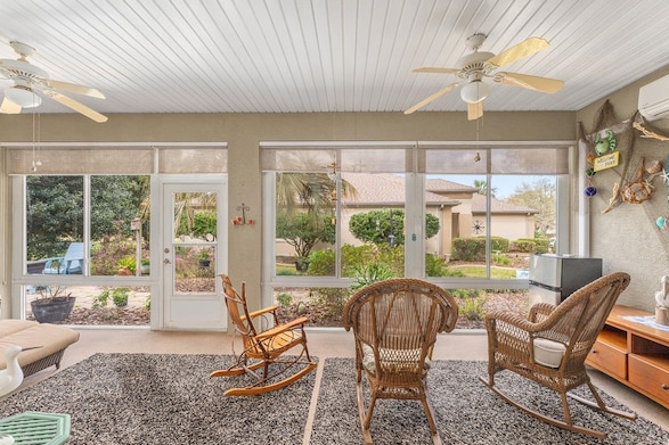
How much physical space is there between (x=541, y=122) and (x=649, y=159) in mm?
1160

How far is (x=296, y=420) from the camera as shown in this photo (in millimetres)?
2496

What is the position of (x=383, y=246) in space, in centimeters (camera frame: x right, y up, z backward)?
(58, -29, -429)

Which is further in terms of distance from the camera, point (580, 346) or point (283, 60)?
point (283, 60)

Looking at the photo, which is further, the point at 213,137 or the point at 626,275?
the point at 213,137

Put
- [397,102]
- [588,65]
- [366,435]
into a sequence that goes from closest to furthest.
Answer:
[366,435] < [588,65] < [397,102]

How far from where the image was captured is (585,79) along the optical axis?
326 cm

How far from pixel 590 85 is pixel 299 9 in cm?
285

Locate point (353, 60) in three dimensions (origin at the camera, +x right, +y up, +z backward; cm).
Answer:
(16, 132, -300)

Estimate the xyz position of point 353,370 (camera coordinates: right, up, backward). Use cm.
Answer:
(18, -133, -324)

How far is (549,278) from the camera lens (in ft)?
11.5

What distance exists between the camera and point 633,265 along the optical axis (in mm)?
3346

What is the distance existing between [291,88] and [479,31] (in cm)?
176

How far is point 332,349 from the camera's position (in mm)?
3769

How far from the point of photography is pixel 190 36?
8.87ft

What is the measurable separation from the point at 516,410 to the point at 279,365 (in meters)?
1.96

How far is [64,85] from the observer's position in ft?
8.81

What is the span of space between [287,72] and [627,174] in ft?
10.9

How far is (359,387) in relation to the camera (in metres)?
2.71

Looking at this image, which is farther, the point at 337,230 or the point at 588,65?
the point at 337,230

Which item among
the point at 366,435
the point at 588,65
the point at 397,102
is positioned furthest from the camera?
the point at 397,102

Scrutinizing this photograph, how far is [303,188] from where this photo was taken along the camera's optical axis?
173 inches

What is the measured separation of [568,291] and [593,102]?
204cm
